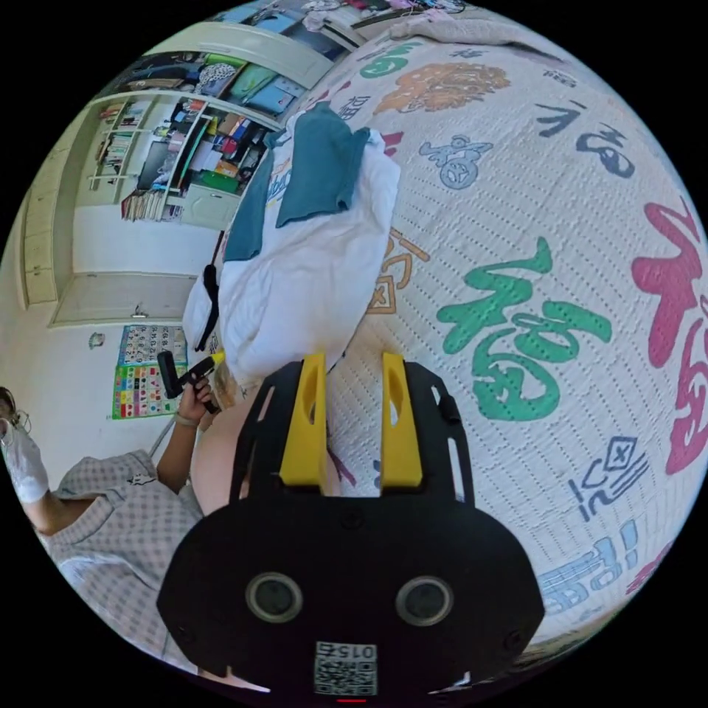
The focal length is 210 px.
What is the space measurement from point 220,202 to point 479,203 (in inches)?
86.27

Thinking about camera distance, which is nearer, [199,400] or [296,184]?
[296,184]

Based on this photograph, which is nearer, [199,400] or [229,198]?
[199,400]

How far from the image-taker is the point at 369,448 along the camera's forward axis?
17.6cm

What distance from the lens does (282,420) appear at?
0.077 m

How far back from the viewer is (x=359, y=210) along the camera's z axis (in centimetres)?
17.7

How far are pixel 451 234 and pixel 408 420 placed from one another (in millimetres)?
132

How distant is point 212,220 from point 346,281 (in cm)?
217.9

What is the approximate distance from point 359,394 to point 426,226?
15.0 cm

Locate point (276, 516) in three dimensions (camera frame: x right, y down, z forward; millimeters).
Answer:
(-21, 42, 43)

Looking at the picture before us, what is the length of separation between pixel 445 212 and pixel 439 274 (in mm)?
52

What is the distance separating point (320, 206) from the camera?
20.6cm

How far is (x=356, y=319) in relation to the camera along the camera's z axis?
6.99 inches

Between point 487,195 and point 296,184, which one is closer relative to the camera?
point 487,195

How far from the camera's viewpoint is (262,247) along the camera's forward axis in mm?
307

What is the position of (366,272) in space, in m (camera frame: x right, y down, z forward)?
(0.011, -0.074, 0.168)

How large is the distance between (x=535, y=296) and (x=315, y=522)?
5.90 inches

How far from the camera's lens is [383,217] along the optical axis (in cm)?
16.0

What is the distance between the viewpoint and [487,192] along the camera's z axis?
10.1 cm

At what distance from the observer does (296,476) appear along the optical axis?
5.9 centimetres

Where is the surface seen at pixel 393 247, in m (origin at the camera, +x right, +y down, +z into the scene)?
(0.032, -0.092, 0.156)

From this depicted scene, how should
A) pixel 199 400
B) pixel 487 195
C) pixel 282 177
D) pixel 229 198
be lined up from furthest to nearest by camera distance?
pixel 229 198 → pixel 199 400 → pixel 282 177 → pixel 487 195

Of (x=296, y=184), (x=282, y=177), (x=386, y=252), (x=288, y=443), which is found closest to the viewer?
(x=288, y=443)
